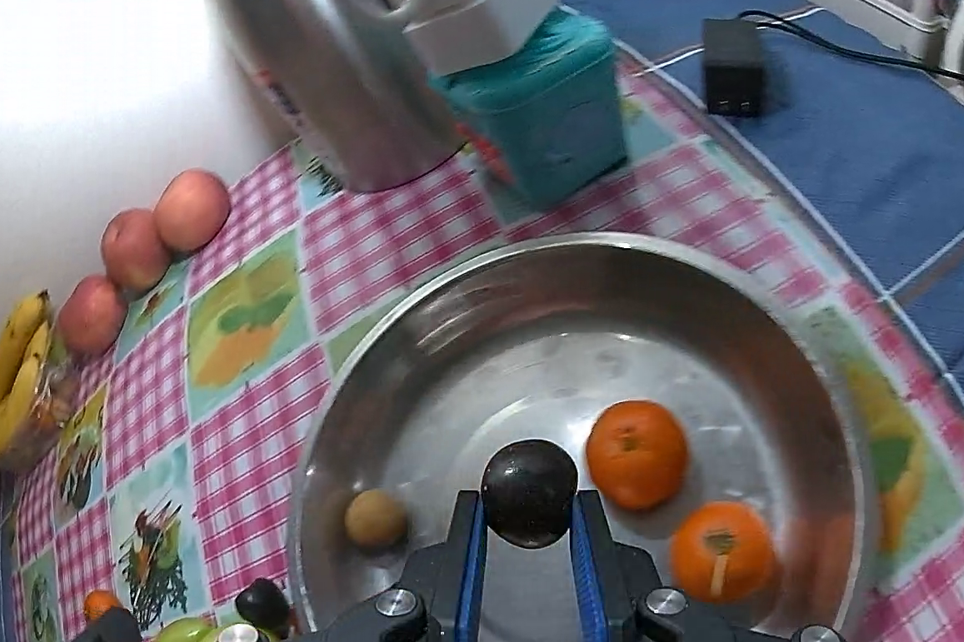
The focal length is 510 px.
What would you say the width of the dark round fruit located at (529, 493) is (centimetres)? 2.2 centimetres
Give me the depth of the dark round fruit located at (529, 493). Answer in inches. 4.5 inches
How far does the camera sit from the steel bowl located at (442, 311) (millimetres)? 230 millimetres
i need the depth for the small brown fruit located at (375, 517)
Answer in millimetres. 203 millimetres
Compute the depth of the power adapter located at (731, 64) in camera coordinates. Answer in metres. 0.229 metres
